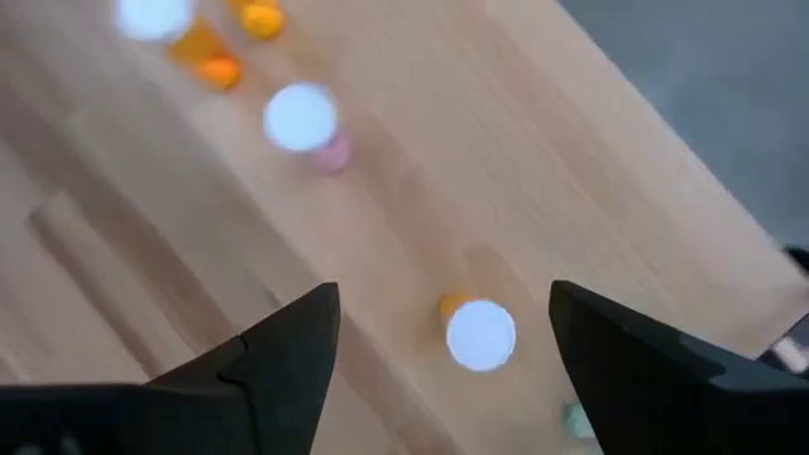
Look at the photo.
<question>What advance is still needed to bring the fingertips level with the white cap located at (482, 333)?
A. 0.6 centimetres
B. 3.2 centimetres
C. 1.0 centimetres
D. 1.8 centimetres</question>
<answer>B</answer>
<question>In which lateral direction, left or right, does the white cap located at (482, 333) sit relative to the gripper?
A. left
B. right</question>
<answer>B</answer>
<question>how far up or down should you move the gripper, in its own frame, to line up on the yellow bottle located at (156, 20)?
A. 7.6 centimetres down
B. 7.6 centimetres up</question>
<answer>B</answer>
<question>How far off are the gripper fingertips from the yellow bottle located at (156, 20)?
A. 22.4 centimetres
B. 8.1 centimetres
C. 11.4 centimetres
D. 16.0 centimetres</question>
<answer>D</answer>
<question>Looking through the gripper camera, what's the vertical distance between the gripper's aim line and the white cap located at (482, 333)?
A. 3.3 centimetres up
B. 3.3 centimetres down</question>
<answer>B</answer>
